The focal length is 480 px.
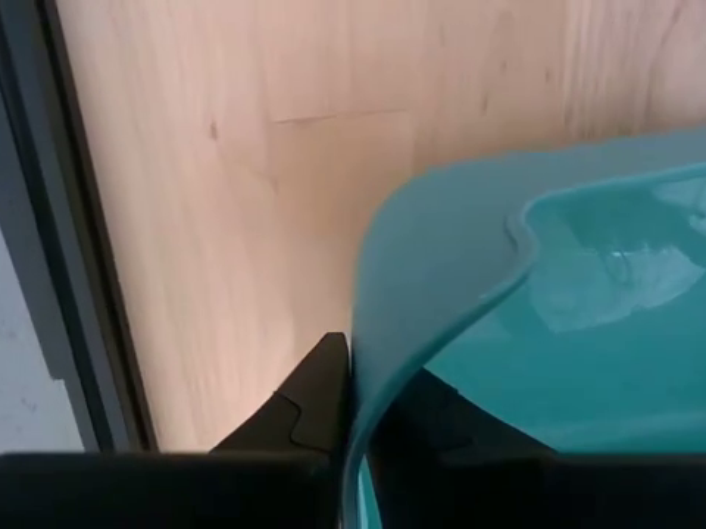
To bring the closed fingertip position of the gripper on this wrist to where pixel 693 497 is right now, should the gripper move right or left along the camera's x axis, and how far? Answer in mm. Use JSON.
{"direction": "right", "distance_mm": 24}

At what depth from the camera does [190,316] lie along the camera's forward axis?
6.94 inches

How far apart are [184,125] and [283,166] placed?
0.118 feet

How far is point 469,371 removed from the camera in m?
0.17

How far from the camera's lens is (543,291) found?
160 mm

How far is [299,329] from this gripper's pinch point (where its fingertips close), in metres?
0.07

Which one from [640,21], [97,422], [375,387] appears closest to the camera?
[375,387]

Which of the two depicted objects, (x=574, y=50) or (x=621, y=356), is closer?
(x=574, y=50)

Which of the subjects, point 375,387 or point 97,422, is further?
point 97,422

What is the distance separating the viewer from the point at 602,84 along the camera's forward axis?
154mm

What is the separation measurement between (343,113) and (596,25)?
0.08m

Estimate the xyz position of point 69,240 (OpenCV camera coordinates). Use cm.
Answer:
(-9.5, -0.8, 15.3)

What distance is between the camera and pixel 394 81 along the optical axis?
0.15 metres

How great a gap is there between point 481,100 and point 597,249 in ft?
0.20

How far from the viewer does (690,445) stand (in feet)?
0.60

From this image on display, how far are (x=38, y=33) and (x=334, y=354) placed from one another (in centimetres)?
13.9

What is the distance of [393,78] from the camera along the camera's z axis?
153 millimetres

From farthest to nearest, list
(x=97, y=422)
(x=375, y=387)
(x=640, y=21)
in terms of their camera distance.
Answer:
(x=97, y=422) → (x=640, y=21) → (x=375, y=387)

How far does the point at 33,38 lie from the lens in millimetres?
138

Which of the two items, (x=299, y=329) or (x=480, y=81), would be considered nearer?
(x=480, y=81)

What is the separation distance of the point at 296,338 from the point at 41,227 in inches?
3.76

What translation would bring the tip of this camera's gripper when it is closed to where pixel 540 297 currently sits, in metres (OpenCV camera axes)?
(0.059, -0.009, 0.051)

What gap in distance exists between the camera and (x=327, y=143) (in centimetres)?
15.9

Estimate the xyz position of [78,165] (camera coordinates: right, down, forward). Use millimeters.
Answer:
(-94, -34, 156)

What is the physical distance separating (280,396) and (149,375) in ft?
0.44

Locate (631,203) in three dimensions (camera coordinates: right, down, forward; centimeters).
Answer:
(8.5, -1.9, 15.2)

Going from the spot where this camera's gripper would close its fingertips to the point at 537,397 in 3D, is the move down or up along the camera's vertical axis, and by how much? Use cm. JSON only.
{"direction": "down", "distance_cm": 2.8}
